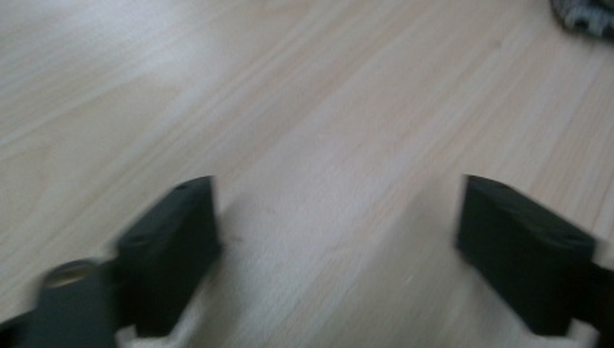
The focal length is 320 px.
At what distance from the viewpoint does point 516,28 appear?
15.5 centimetres

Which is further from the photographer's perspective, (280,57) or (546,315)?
(280,57)

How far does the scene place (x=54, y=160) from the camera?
0.382 ft

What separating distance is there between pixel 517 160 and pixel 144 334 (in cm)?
13.1

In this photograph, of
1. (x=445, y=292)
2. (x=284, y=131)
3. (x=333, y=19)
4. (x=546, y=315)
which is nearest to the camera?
(x=546, y=315)

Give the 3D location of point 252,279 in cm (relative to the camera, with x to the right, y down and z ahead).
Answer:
(-1.7, 3.3, 9.7)

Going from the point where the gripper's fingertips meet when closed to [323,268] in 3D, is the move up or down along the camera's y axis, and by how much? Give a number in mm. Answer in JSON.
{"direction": "down", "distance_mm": 22}

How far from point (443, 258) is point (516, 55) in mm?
108

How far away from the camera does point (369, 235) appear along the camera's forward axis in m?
0.10

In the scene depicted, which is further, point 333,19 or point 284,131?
point 333,19

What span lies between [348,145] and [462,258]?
5.5 cm

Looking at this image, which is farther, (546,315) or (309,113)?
(309,113)

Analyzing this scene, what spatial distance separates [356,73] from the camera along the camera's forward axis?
13.9 centimetres

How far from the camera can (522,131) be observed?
0.411 feet

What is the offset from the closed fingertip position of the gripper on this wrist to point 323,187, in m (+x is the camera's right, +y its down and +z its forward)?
(-0.004, -0.003, -0.001)

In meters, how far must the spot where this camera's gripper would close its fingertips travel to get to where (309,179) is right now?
0.01

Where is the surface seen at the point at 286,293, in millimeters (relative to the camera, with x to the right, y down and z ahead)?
(-6, 36, 96)

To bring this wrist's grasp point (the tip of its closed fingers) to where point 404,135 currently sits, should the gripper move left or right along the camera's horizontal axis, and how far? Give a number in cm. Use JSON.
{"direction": "right", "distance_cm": 2.9}

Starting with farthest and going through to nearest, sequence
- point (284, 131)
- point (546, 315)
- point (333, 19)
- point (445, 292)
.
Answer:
1. point (333, 19)
2. point (284, 131)
3. point (445, 292)
4. point (546, 315)

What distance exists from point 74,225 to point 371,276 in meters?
0.10

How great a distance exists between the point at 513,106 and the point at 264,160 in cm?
10.6

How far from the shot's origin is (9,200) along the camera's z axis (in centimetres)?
10.9

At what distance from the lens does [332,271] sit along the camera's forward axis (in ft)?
0.32

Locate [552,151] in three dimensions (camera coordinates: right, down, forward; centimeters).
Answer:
(9.5, -0.9, 12.1)

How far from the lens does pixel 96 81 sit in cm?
13.5

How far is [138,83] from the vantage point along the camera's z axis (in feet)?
0.44

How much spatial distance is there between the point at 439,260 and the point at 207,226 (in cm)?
7.2
